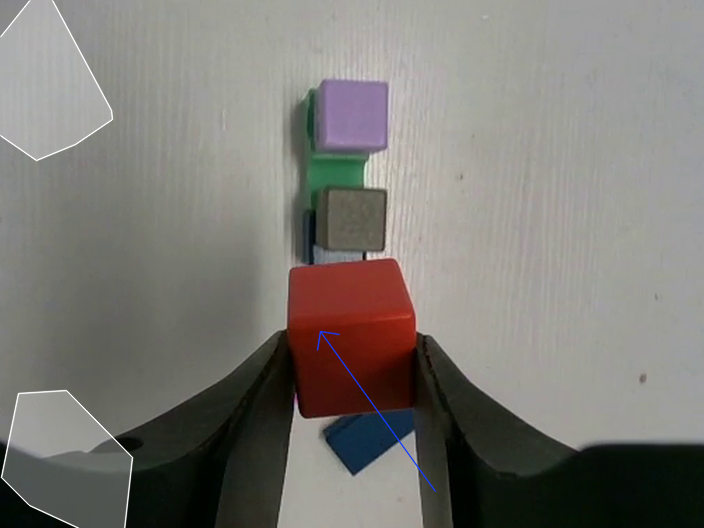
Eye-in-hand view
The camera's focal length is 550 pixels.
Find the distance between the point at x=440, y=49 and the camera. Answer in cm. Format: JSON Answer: {"value_cm": 30.9}
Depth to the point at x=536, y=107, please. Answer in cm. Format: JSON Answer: {"value_cm": 32.2}
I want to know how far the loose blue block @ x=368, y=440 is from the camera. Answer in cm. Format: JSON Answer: {"value_cm": 31.0}
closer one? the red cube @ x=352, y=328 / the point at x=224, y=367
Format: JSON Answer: {"value": "red cube @ x=352, y=328"}
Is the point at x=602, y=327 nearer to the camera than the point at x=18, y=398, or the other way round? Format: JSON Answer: {"value": "point at x=18, y=398"}
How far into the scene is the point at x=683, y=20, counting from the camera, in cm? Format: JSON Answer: {"value_cm": 33.4}
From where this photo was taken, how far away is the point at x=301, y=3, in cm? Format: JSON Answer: {"value_cm": 29.4}
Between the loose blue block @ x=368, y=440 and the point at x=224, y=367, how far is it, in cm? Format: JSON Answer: {"value_cm": 9.1}
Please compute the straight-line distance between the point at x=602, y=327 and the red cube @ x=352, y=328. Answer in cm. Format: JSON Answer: {"value_cm": 27.4}
